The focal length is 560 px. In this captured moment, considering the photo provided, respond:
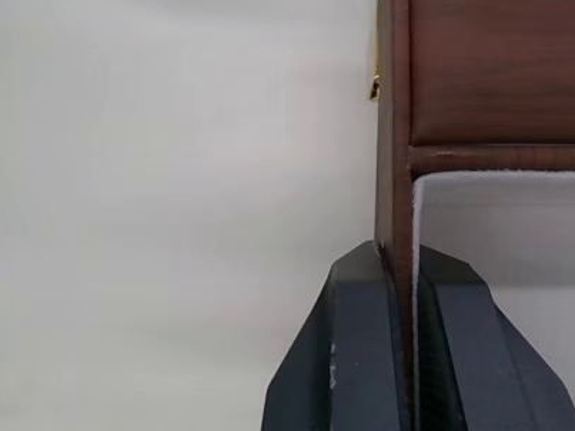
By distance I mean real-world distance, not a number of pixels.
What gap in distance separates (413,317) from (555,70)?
0.140 feet

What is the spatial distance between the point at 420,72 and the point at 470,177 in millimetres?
18

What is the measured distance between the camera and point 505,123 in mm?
78

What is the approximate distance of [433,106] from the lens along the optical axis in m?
0.08

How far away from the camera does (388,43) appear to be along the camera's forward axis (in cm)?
9.2

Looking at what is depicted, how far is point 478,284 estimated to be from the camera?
7.5 cm

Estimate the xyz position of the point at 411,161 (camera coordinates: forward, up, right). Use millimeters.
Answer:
(80, 8, 18)

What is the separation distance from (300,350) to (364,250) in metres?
0.03

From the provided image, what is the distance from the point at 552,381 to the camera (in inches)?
2.42

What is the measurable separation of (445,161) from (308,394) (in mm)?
37

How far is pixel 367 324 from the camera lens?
0.07 metres

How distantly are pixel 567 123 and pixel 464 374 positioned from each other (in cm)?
4.1

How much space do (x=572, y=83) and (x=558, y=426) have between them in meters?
0.05

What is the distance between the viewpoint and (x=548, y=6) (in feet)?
0.27

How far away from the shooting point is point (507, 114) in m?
0.08

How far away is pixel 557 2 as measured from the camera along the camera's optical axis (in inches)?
3.25

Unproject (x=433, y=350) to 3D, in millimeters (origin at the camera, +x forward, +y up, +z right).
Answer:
(68, -17, 18)

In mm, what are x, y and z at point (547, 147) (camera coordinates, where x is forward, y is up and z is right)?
(77, 10, 37)
